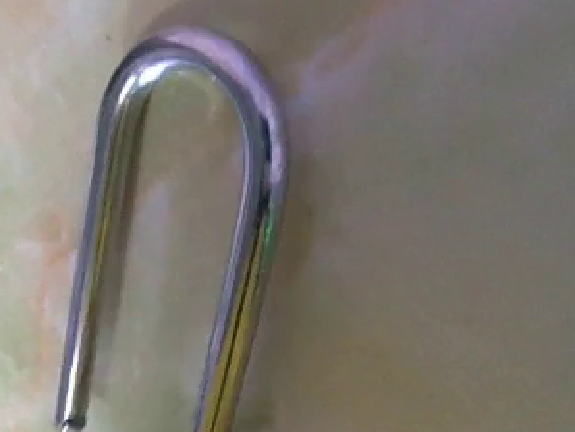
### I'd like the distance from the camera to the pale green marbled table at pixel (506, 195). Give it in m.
~0.063 m

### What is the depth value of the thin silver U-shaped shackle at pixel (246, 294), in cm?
~7.6 cm

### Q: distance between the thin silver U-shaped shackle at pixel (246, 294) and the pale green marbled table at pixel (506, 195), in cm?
~2.7 cm

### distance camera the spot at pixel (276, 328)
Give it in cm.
~7.8 cm

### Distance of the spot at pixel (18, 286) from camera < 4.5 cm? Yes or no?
no

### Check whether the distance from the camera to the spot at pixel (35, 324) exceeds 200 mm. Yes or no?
no

